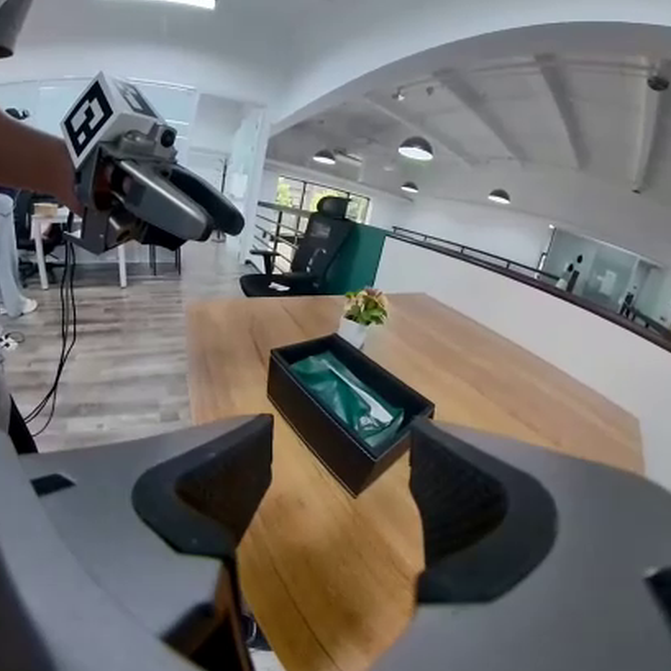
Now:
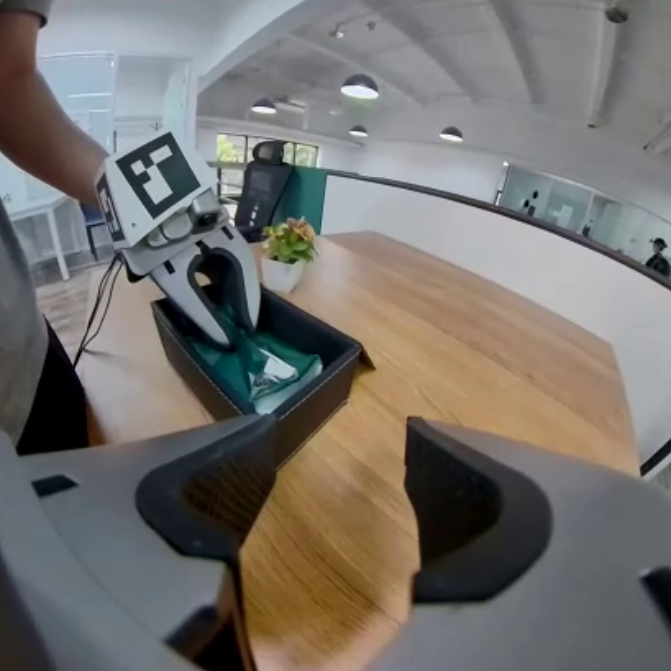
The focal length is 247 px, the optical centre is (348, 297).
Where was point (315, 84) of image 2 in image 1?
[373, 140]
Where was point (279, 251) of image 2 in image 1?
[359, 314]
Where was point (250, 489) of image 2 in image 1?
on the gripper
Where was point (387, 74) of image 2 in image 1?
[442, 136]
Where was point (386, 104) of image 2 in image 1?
[438, 163]
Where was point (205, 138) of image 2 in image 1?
[268, 180]
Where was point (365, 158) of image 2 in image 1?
[414, 213]
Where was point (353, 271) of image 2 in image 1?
[409, 333]
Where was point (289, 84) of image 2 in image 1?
[349, 138]
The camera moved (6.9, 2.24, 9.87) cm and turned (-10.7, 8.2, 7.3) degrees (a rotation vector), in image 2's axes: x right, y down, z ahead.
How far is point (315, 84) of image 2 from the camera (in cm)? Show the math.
In image 1: (373, 140)
Lens distortion: too large to triangulate
Depth by eye ≈ 426.9 cm
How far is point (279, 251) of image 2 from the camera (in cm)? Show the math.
In image 1: (359, 314)
Lens distortion: small
With the camera's turn undone = (359, 314) rotated by (10.7, -8.2, -7.3) degrees = (323, 268)
Disparity in x = 323 - 279 = 44 px
Pixels from centre = 323 - 348 = -25 px
Depth = (focal length × move right - pixels from centre × move ahead) / disparity = (247 × 6.9 - (-25) × 9.87) / 44 = (1704.3 - (-246.75)) / 44 = 1951.05 / 44 = 44.3 cm
